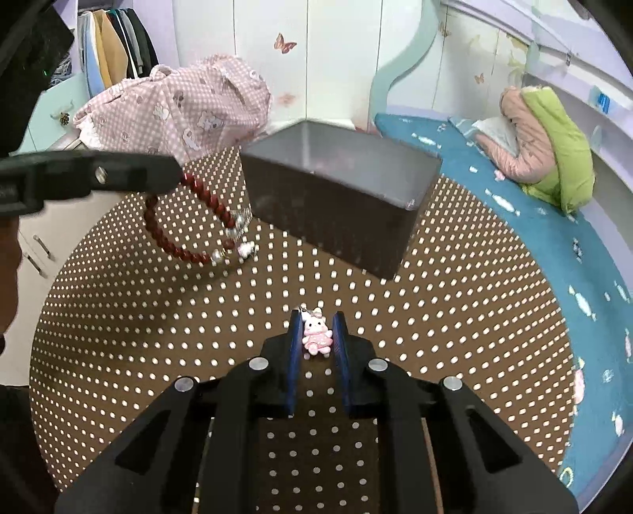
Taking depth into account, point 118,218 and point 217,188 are 15 centimeters apart.
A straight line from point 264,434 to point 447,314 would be 15 centimeters long.
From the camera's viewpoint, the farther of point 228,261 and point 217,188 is point 217,188.
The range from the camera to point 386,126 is 113 centimeters.
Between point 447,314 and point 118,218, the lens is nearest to point 447,314.
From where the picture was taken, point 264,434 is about 11 centimeters away.
